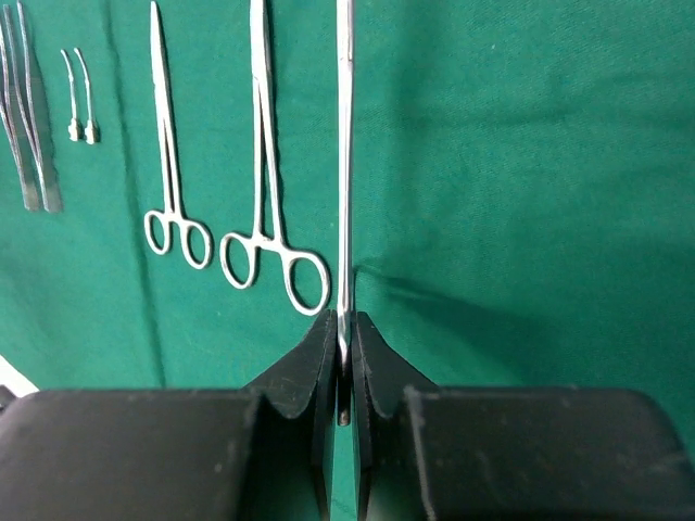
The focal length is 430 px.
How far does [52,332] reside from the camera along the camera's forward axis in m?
0.397

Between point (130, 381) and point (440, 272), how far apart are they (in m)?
0.276

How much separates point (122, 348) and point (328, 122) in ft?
0.830

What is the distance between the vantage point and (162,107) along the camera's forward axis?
0.686 ft

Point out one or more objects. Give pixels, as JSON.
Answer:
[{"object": "thin silver instrument", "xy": [345, 163]}]

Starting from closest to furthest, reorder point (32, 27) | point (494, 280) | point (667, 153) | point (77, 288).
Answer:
point (667, 153), point (494, 280), point (32, 27), point (77, 288)

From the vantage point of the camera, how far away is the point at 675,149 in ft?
0.333

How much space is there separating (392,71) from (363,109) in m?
0.016

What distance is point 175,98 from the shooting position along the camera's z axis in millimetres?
205

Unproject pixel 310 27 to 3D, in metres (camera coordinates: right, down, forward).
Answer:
(-0.013, -0.082, 0.151)

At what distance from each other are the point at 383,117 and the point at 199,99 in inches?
3.87

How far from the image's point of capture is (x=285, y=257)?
0.609ft

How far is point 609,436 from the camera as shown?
3.0cm

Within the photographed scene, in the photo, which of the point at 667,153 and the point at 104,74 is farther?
the point at 104,74

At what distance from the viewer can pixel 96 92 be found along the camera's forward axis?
24.3cm

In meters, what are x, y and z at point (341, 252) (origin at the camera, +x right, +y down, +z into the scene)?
(-0.001, -0.003, 0.164)

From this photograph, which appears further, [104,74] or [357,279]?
[104,74]

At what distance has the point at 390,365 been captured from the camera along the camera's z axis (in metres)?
0.091
